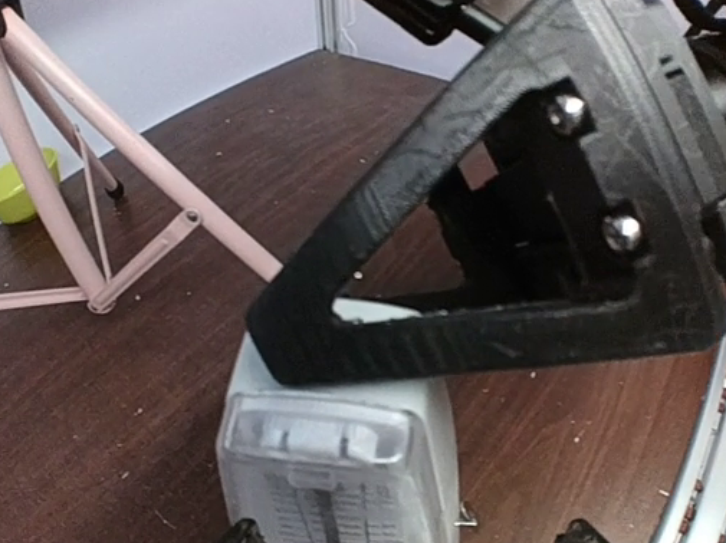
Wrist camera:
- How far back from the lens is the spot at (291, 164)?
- roughly 51.1 cm
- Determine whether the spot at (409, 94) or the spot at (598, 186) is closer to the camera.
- the spot at (598, 186)
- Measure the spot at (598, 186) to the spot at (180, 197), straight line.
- roughly 21.4 cm
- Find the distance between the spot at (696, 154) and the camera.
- roughly 6.3 cm
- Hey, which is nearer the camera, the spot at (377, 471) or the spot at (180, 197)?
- the spot at (377, 471)
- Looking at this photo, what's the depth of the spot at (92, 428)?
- roughly 29.4 cm
